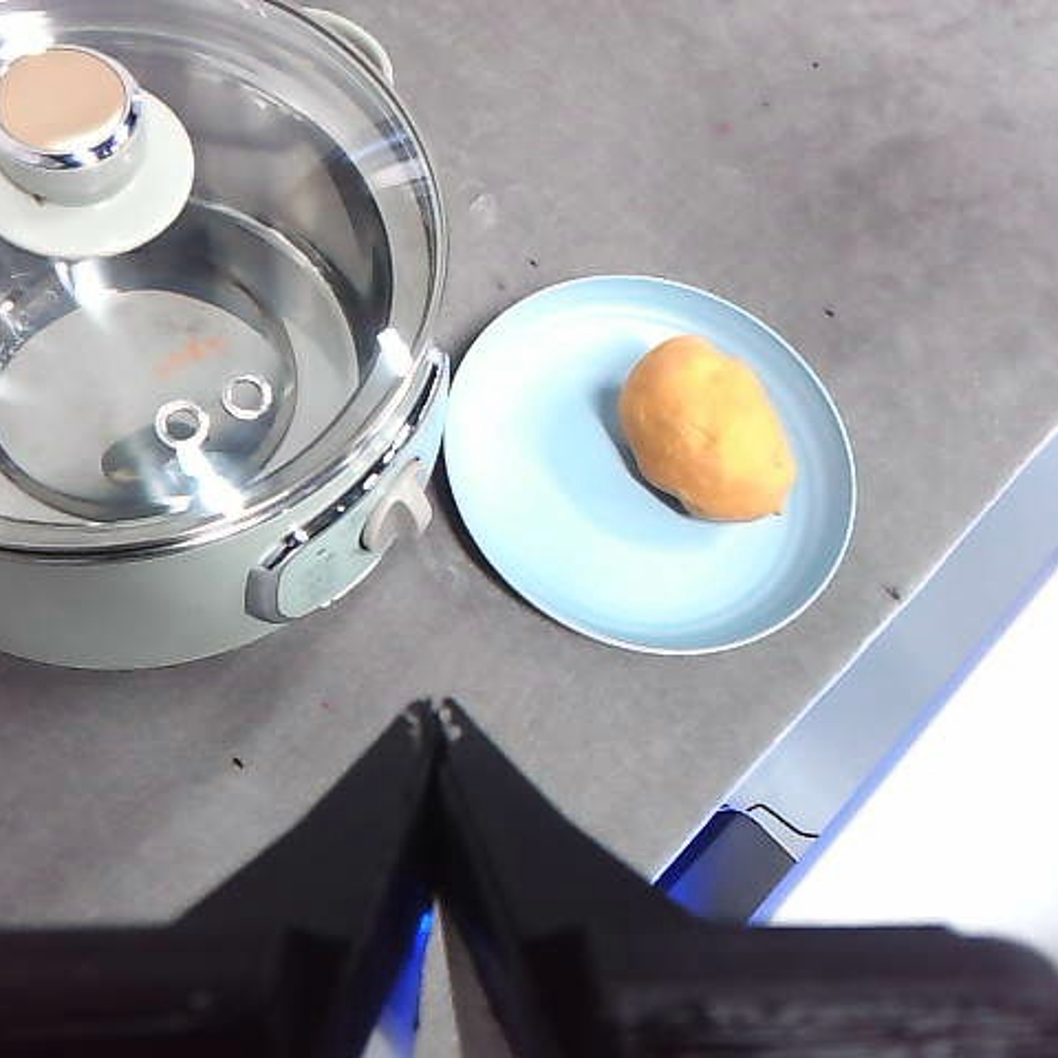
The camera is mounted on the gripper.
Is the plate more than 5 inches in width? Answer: yes
